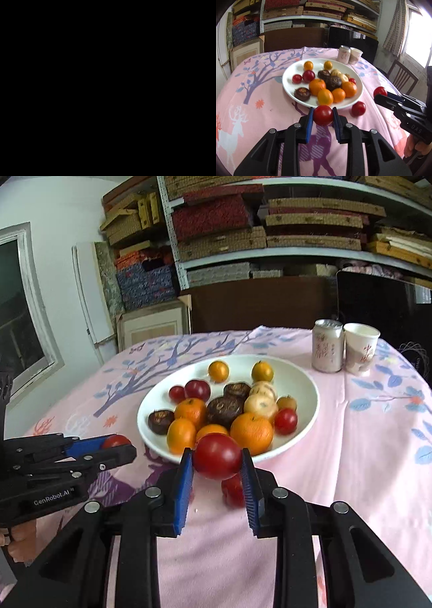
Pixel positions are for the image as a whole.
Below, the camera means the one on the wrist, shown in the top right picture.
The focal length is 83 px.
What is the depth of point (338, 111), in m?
0.205
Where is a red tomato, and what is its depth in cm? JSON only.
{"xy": [323, 115], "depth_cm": 10.5}
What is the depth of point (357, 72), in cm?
36.9
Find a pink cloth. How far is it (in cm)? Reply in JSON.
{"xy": [256, 122], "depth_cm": 14.2}
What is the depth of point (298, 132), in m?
0.071
